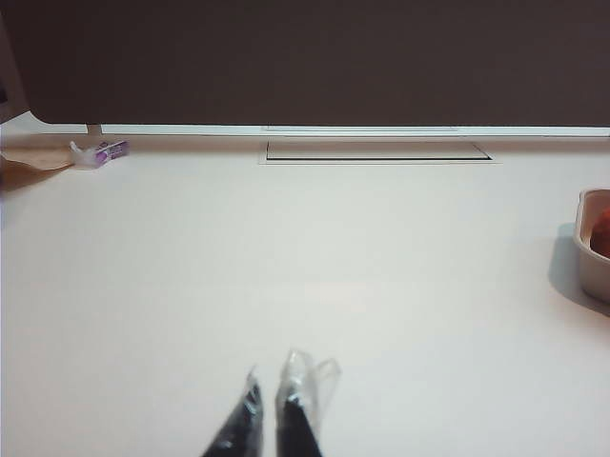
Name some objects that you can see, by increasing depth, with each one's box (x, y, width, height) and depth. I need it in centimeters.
- beige plastic bowl: [574, 189, 36, 114], 36.9 cm
- purple plastic wrapper: [95, 141, 34, 25], 67.1 cm
- black monitor: [0, 0, 610, 127], 73.9 cm

